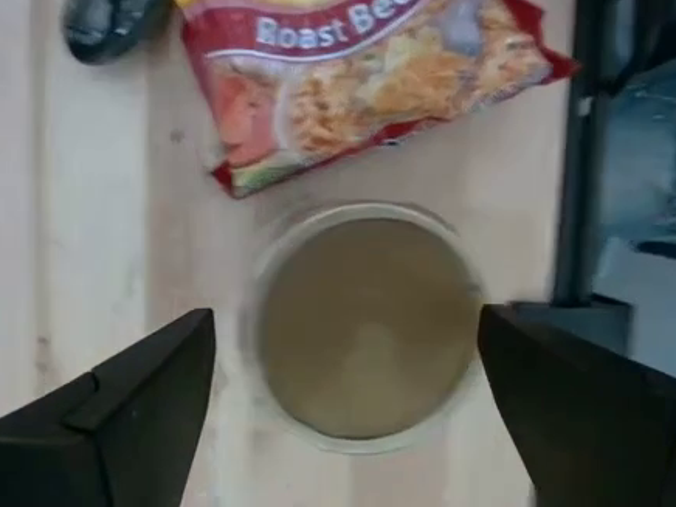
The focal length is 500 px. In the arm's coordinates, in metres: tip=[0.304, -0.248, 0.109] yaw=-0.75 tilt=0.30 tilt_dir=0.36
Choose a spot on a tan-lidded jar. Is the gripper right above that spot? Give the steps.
Tan-lidded jar: pixel (363, 304)
Going straight down, the gripper lands at: (337, 314)
Error right in the picture ≈ 0.006 m
Error up in the picture ≈ 0.002 m
Picture right, in the arm's axes = (cos(yaw), sin(yaw)) = (cos(-0.75), sin(-0.75)) = (0.732, -0.682)
Picture up, in the arm's axes = (-sin(yaw), cos(yaw)) = (0.682, 0.732)
Move = error right × picture right + error up × picture up = 0.006 × (0.732, -0.682) + 0.002 × (0.682, 0.732) = (0.006, -0.003) m
Target = tip + move = (0.304, -0.248) + (0.006, -0.003) = (0.310, -0.251) m
Length of the move = √(0.006² + (-0.003)²) = 0.007 m
Lined up (within 0.02 m)? 0.007 < 0.02, so yes
